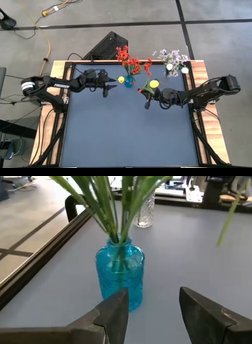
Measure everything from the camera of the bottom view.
Query: Where does the vase located at [119, 275] sit laterally compared with the fingertips? No need to be exact. Write numbers in words.
Result: three centimetres to the left
Query: How far does the hand need to go straight ahead to be even with the vase located at [119, 275]? No need to be exact. Write numbers in words.
Result: eight centimetres
